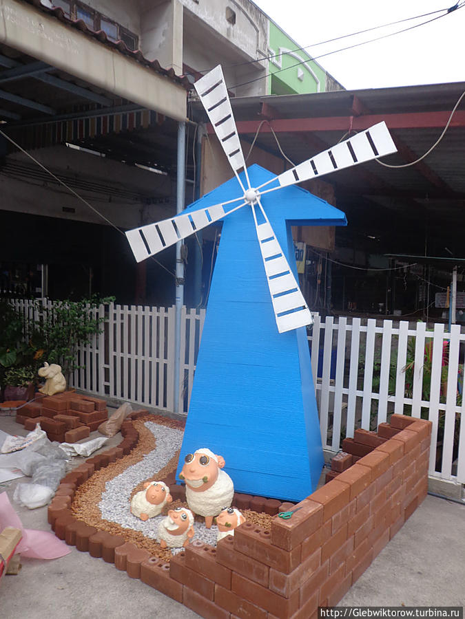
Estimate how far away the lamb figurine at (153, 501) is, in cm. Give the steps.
Edge pixels: (166, 484), (134, 516)
Actual size: about 32.7 cm
Size in the image = sqrt((166 - 134)^2 + (516 - 484)^2) = 45 px
Focal length: about 450 px
Depth = focal length * actual size / size in the image = 450 * 32.7 / 45 = 327.0 cm
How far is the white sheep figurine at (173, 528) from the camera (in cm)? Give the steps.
Edge pixels: (175, 508), (175, 549)
Actual size: about 26.0 cm
Size in the image = 549 - 508 = 41 px
Depth = focal length * actual size / size in the image = 450 * 26.0 / 41 = 285.4 cm
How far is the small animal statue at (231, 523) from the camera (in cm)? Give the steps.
Edge pixels: (240, 511), (216, 541)
Actual size: about 24.0 cm
Size in the image = sqrt((240 - 216)^2 + (541 - 511)^2) = 38 px
Depth = focal length * actual size / size in the image = 450 * 24.0 / 38 = 284.2 cm
